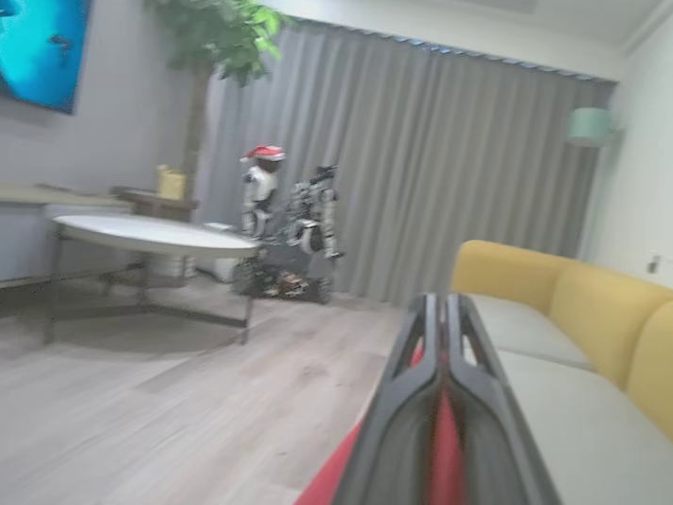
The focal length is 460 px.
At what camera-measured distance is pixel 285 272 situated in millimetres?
3320

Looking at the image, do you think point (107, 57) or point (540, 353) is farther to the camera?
point (107, 57)

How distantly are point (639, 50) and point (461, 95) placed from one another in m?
1.308

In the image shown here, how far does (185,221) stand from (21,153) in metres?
0.928

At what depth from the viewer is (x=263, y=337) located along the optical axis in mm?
2377

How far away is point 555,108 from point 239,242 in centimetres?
264.2

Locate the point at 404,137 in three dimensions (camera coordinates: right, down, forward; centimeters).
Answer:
(54.2, -90.8, 367.3)

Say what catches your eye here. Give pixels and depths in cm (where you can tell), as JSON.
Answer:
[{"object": "round white table", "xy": [153, 237], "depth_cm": 189.4}, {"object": "red garment", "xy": [447, 474]}]

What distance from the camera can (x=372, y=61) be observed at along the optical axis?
12.213ft

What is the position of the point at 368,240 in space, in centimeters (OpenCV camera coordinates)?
(26.6, -9.8, 376.6)

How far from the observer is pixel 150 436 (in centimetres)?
138.2

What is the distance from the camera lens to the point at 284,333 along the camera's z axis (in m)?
2.527

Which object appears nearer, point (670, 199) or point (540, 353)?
point (540, 353)

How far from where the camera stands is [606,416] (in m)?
0.991

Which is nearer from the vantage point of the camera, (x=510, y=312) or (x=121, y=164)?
(x=510, y=312)

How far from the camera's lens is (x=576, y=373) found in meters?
1.320

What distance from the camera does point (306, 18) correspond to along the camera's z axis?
377.5cm

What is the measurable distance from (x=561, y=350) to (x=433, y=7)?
295.6 centimetres
